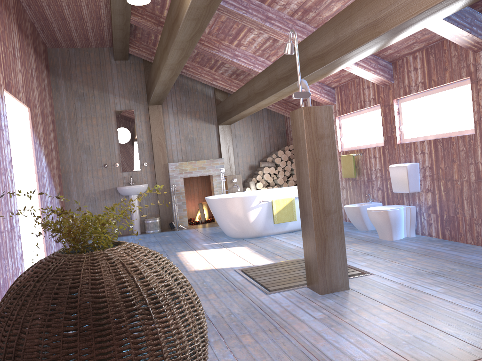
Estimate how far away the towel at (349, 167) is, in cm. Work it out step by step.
Edges: (347, 154), (349, 177)
True span ≈ 36.7 cm
Span in the image = √((349 - 347)² + (177 - 154)²) = 23 px
Focal length ≈ 420 px
Distance = focal length · true span / span in the image = 420 · 36.7 / 23 = 670.2 cm
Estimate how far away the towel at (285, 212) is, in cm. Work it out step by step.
Edges: (282, 198), (285, 222)
True span ≈ 35.2 cm
Span in the image = √((285 - 282)² + (222 - 198)²) = 24 px
Distance = focal length · true span / span in the image = 420 · 35.2 / 24 = 616.0 cm
